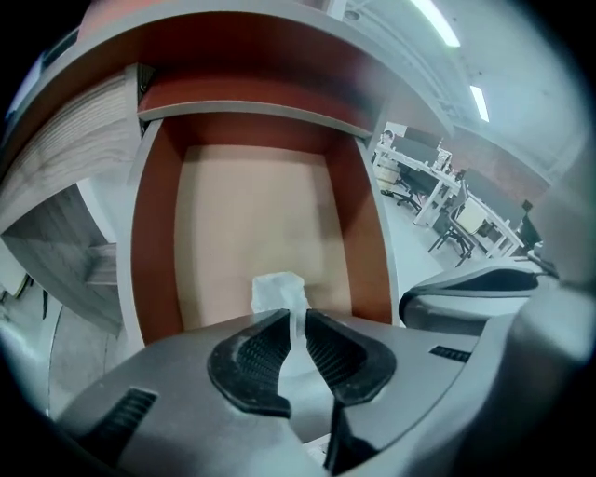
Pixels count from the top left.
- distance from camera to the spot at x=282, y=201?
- Roughly 14.1cm from the viewpoint.
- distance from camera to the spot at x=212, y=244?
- Roughly 11.3cm from the viewpoint.
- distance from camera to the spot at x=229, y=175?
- Roughly 12.8cm from the viewpoint.
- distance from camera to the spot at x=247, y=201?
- Roughly 13.0cm from the viewpoint.
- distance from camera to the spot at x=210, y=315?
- Roughly 10.4cm from the viewpoint.
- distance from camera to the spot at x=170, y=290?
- Roughly 8.8cm from the viewpoint.
